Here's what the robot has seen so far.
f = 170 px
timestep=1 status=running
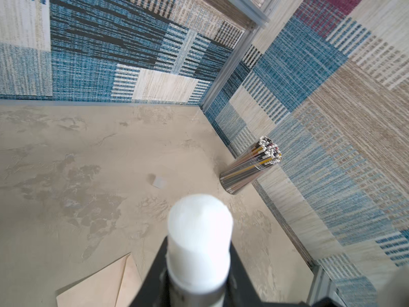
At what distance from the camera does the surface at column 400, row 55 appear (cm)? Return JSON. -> {"value_cm": 41.4}
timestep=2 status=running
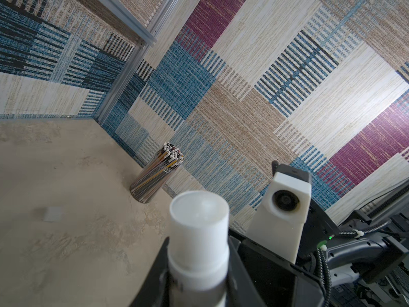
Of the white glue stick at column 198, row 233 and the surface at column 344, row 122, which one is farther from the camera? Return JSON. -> {"value": "surface at column 344, row 122"}
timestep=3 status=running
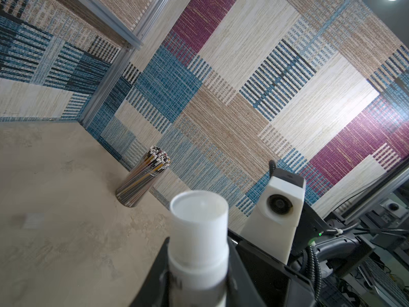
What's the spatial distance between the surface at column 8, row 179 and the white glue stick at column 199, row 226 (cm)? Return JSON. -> {"value_cm": 50.8}
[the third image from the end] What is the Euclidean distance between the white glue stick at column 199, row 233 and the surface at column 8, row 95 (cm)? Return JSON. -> {"value_cm": 55.2}
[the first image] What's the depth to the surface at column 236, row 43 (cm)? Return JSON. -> {"value_cm": 65.4}
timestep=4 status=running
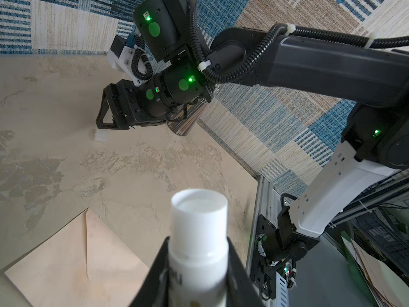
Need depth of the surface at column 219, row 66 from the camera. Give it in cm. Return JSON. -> {"value_cm": 20.9}
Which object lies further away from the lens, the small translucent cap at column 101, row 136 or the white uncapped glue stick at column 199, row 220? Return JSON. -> {"value": "small translucent cap"}
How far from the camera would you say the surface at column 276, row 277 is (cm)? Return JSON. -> {"value_cm": 45.3}
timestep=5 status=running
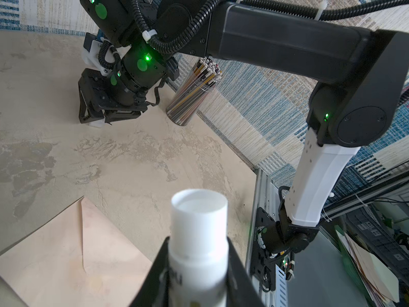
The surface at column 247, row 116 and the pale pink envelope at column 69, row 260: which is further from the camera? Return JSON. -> {"value": "surface at column 247, row 116"}
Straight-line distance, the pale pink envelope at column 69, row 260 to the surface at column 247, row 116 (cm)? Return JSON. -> {"value_cm": 61.6}
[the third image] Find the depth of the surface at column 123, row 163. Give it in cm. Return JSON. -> {"value_cm": 74.8}
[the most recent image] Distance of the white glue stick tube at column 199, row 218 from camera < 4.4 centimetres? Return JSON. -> {"value": false}
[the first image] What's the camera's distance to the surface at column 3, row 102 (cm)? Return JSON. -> {"value_cm": 33.9}
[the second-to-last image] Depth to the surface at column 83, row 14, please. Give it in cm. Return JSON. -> {"value_cm": 46.9}
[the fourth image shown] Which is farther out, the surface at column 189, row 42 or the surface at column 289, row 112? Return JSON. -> {"value": "surface at column 289, row 112"}
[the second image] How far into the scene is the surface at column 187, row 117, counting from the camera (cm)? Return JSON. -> {"value_cm": 68.5}
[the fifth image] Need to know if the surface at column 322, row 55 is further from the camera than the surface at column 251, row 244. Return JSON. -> {"value": false}
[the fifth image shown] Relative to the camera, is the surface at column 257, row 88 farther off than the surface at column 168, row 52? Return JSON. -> {"value": true}
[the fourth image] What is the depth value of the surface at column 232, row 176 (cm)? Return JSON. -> {"value_cm": 60.8}
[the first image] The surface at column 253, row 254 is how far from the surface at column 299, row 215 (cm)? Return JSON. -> {"value_cm": 25.8}
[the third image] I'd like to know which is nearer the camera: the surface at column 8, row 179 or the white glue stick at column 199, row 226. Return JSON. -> {"value": "white glue stick at column 199, row 226"}
